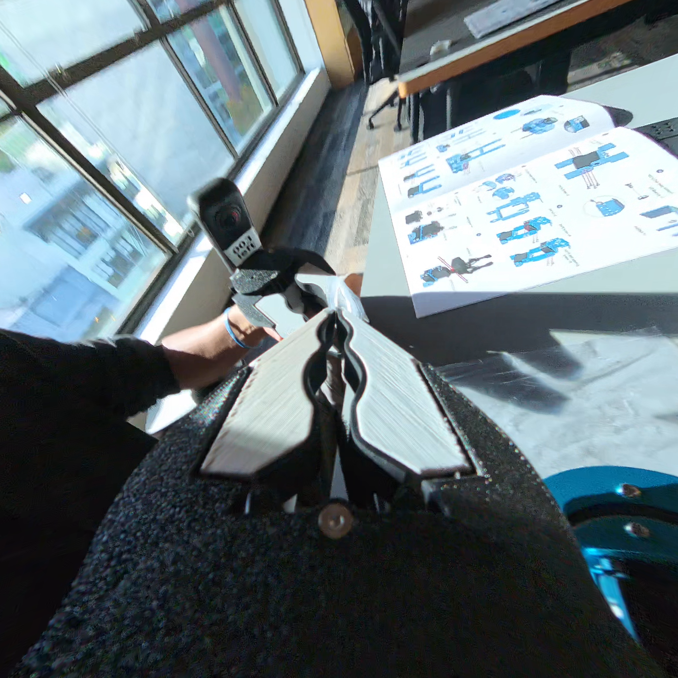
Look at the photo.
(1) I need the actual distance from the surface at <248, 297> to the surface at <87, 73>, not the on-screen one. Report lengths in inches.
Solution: 85.6 inches.
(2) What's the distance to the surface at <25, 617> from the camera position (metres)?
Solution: 0.220 metres.
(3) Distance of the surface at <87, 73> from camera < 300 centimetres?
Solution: Yes.
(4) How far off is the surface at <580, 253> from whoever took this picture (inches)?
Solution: 11.0 inches.
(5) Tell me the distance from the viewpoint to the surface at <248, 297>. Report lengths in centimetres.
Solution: 28.0 centimetres.
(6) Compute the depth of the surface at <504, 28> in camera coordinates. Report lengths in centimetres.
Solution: 69.9 centimetres.
